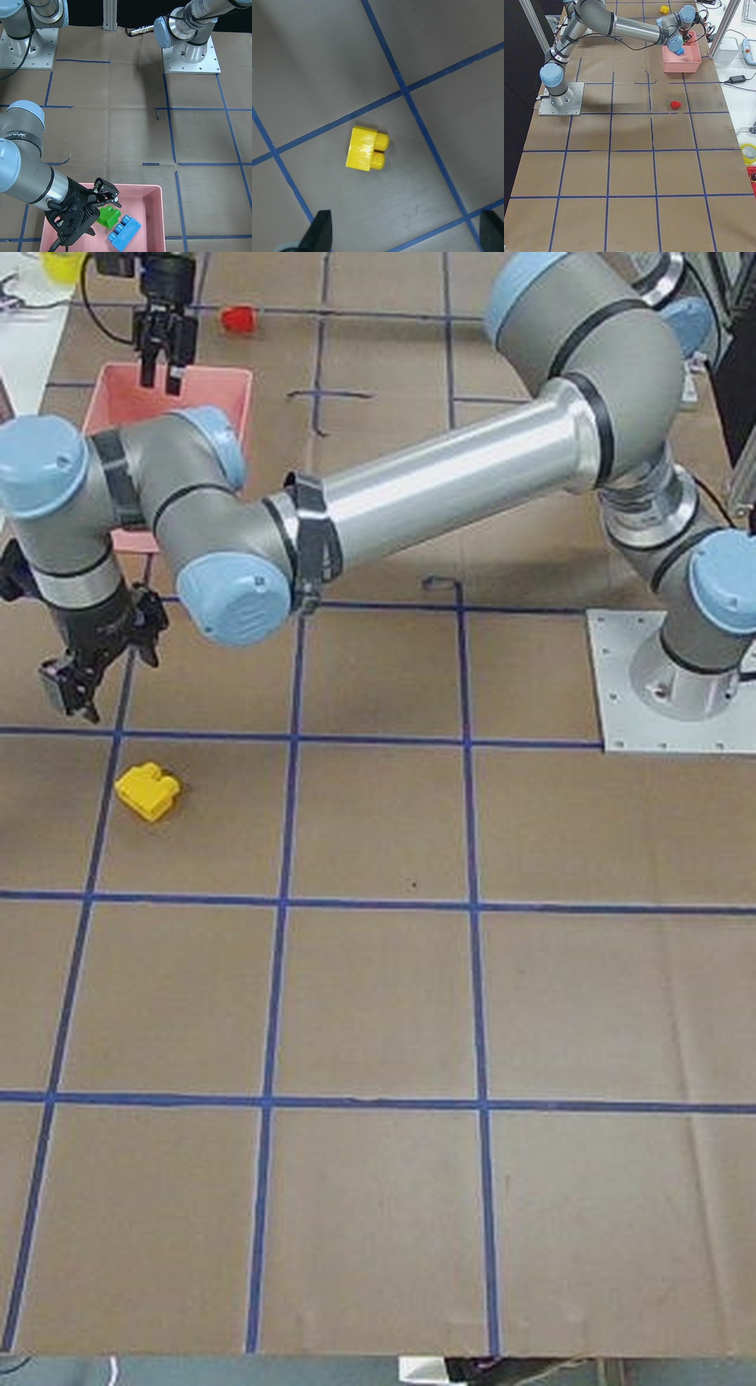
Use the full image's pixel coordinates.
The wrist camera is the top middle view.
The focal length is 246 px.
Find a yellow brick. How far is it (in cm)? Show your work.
Position in the image: (367, 149)
Endpoints: (363, 170), (372, 128)
Span in the image = sqrt((372 - 363)^2 + (170 - 128)^2) = 43 px
Physical span: about 7.2 cm
Depth = focal length * physical span / span in the image = 246 * 7.2 / 43 = 41.2 cm
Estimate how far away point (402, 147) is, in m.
0.423
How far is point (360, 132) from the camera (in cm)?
38.9
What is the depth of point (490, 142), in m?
0.420
